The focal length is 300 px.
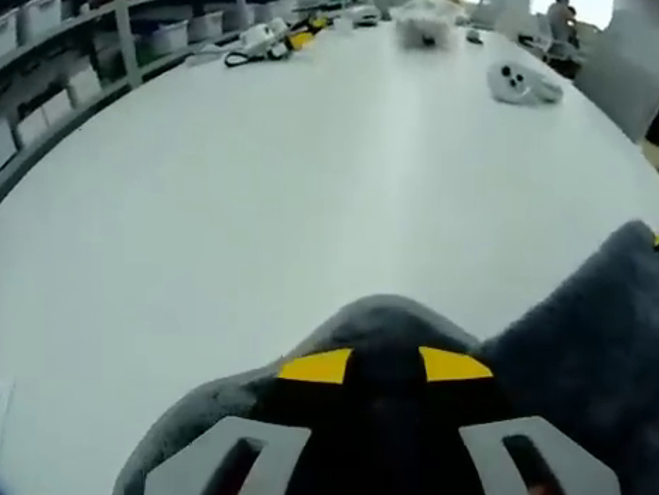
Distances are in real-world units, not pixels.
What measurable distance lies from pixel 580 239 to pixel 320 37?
94.1cm

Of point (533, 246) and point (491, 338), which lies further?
point (533, 246)

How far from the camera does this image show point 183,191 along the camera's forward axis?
238mm

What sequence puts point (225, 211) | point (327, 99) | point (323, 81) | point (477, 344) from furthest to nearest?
1. point (323, 81)
2. point (327, 99)
3. point (225, 211)
4. point (477, 344)

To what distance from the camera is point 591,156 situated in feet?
0.701

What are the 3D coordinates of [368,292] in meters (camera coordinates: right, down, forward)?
(0.019, 0.023, 0.150)

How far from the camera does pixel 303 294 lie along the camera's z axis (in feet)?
0.508

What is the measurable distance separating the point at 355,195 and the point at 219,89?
0.418m

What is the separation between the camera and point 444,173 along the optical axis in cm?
21.2

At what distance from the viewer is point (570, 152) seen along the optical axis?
0.221m

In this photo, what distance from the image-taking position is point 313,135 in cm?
27.8

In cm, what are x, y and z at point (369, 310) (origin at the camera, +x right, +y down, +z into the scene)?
(1.9, 3.0, 14.1)

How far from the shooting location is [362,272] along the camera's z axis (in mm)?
160

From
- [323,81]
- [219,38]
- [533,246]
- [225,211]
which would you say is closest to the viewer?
[533,246]

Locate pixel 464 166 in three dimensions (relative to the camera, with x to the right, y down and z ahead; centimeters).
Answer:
(10.8, -6.5, 21.7)

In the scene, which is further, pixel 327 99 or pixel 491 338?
pixel 327 99

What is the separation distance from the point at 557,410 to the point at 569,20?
433.8 centimetres

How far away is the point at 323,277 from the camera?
0.161 metres

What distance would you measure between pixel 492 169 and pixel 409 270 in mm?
128

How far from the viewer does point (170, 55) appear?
1.786 meters

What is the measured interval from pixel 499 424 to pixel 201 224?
20.8 cm

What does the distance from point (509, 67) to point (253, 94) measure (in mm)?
375

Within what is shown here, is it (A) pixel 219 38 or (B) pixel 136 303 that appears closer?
(B) pixel 136 303
